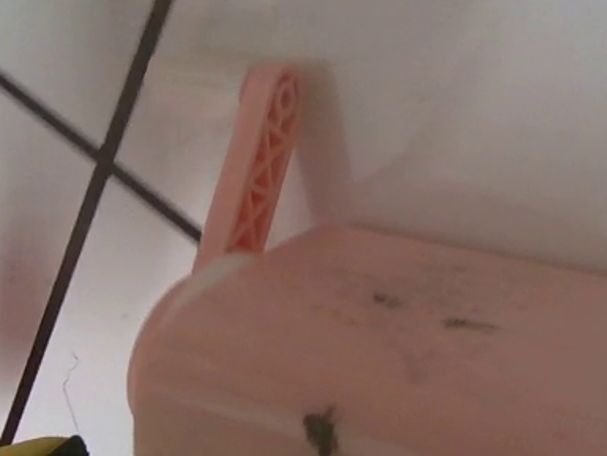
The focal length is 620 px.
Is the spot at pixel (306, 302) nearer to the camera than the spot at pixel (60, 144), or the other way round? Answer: The spot at pixel (306, 302).
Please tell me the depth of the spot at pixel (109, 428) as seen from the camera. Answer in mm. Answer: Approximately 158 mm.
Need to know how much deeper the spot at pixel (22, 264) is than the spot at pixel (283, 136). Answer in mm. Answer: Approximately 50 mm.
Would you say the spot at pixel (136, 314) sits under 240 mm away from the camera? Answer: Yes.
